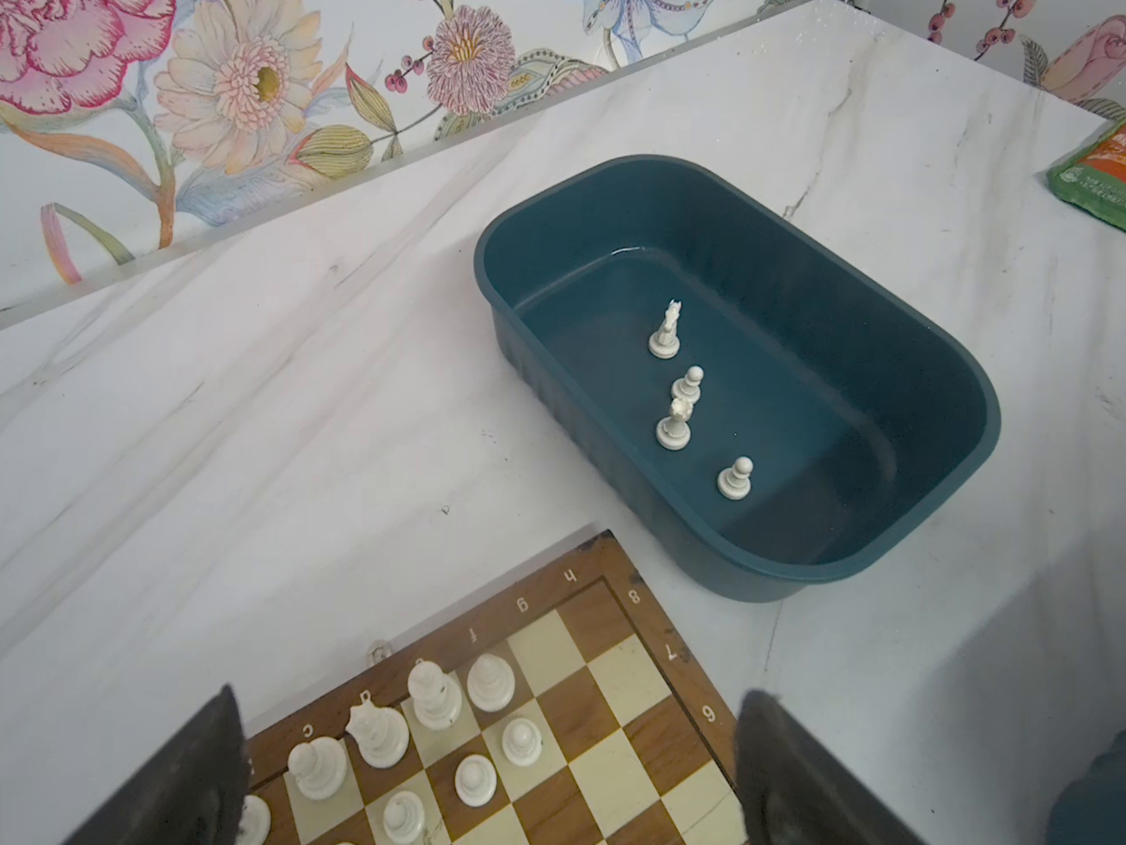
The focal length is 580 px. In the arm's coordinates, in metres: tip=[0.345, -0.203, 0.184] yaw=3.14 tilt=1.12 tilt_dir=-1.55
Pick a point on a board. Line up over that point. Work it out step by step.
Board: at (605, 840)
Spot straight below the gripper: (510, 812)
Offset right in the image ≈ 0.035 m
Offset up in the image ≈ -0.009 m
Image right, in the arm's axes = (cos(yaw), sin(yaw)) = (cos(3.14), sin(3.14)) = (-1.000, 0.002)
Image up, in the arm's axes = (-sin(yaw), cos(yaw)) = (-0.002, -1.000)
Move = offset right × image right + offset up × image up = 0.035 × (-1.000, 0.002) + (-0.009) × (-0.002, -1.000) = (-0.035, 0.009) m
Target = tip + move = (0.345, -0.203) + (-0.035, 0.009) = (0.310, -0.194) m
Length of the move = √((-0.035)² + 0.009²) = 0.036 m
Lined up already (within 0.02 m)? 0.036 ≥ 0.02, so no
